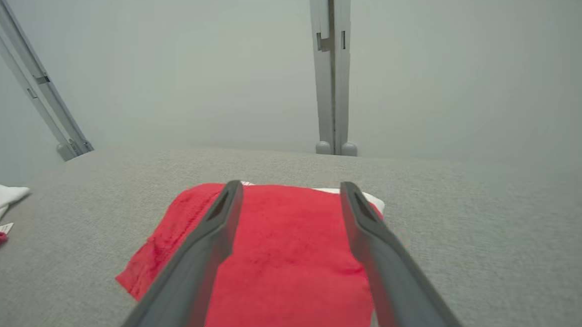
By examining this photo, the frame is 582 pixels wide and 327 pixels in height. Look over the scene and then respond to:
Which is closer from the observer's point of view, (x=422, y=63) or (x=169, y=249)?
(x=169, y=249)

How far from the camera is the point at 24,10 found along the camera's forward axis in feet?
2.316

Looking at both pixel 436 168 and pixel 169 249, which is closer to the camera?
pixel 169 249

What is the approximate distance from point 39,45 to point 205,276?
1158 mm

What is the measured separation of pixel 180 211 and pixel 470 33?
568 mm

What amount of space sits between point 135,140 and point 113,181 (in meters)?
0.591

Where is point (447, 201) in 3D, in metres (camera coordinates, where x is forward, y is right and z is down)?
(0.254, 0.159, 0.039)

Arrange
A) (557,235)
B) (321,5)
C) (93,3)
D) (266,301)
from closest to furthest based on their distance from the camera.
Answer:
(266,301) < (557,235) < (321,5) < (93,3)

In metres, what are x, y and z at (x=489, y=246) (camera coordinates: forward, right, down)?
(0.204, 0.164, 0.069)

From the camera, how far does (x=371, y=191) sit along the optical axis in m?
0.280

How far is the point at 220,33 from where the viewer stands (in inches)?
23.15

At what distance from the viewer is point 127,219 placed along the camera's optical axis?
0.282 metres

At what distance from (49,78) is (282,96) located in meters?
0.889

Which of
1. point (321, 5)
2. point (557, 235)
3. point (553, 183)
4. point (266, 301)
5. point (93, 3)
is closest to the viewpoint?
point (266, 301)

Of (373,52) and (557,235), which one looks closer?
(557,235)

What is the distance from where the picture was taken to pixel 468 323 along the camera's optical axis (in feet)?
0.516

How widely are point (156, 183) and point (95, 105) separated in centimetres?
74.1

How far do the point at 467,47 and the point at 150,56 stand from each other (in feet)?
2.479

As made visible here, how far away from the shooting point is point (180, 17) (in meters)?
0.594

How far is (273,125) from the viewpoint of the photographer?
68.1cm

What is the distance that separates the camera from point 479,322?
158 millimetres

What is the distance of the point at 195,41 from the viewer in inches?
24.25

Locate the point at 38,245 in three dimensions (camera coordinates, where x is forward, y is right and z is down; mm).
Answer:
(266, -297, 96)
